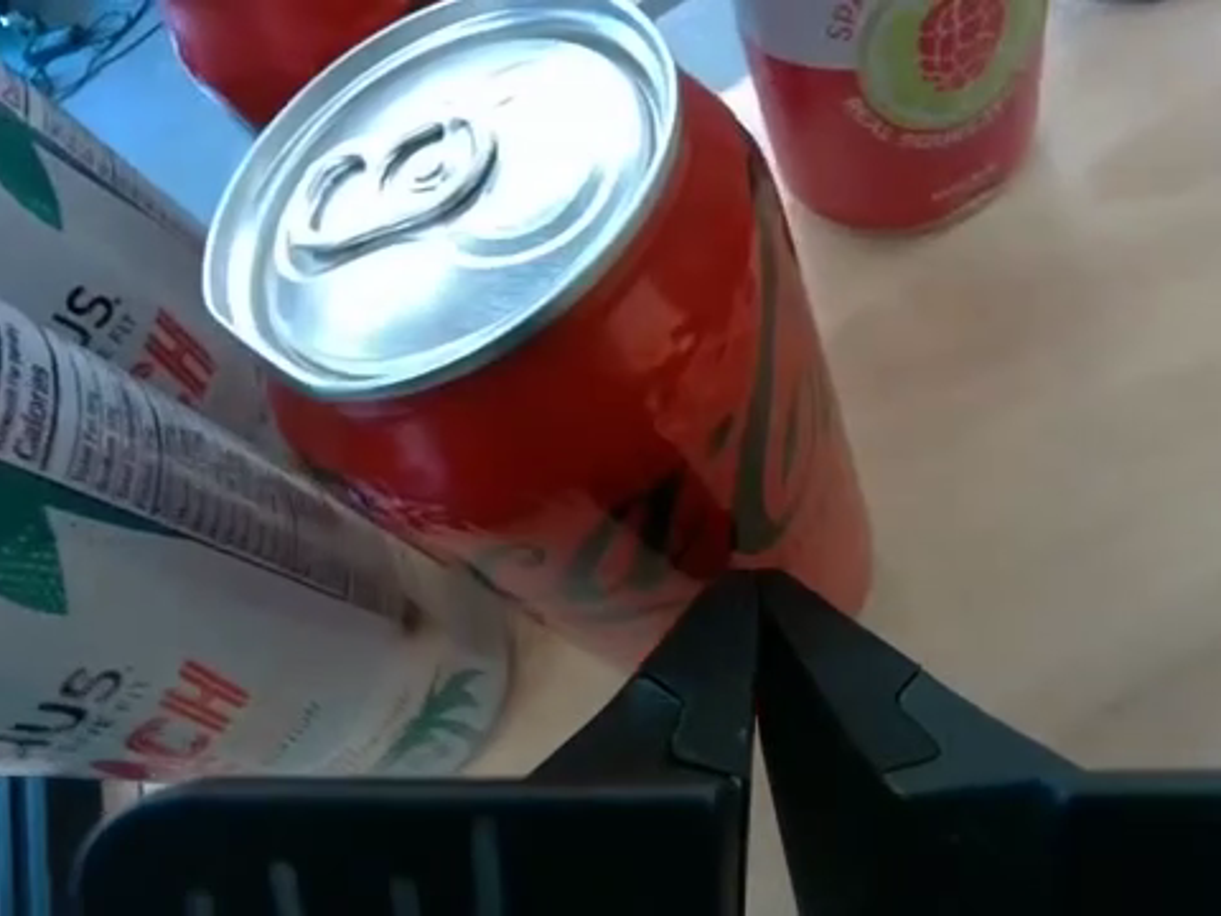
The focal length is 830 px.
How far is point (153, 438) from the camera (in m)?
0.108
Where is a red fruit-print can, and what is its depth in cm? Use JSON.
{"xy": [891, 103], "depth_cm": 16.4}
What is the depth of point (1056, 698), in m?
0.157
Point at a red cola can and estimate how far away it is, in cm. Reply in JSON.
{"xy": [548, 332], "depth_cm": 7.7}
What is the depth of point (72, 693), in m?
0.099
